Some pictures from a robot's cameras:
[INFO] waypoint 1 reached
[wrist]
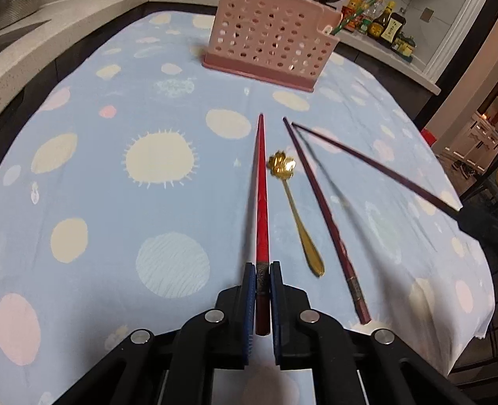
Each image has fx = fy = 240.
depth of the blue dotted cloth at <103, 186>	16.5 cm
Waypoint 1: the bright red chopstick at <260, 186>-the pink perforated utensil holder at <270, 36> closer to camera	the bright red chopstick
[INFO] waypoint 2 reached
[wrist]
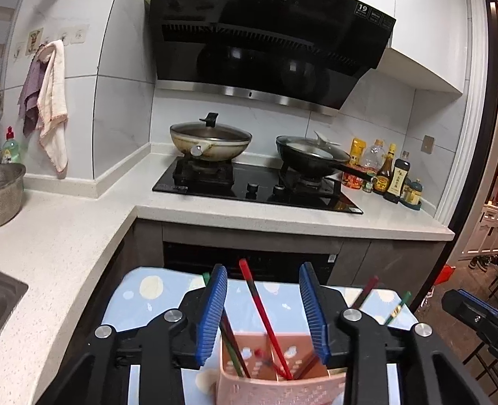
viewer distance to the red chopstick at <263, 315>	24.1 cm
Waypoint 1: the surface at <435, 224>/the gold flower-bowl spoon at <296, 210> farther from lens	the surface at <435, 224>
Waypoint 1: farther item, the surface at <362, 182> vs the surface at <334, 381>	the surface at <362, 182>
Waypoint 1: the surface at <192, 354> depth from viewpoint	6.0 cm
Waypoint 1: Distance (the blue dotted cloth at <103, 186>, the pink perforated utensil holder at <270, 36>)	28.0 cm
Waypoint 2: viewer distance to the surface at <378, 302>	49.2 cm
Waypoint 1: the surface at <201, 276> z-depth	14.9 cm
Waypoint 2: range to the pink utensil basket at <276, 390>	19.6 cm
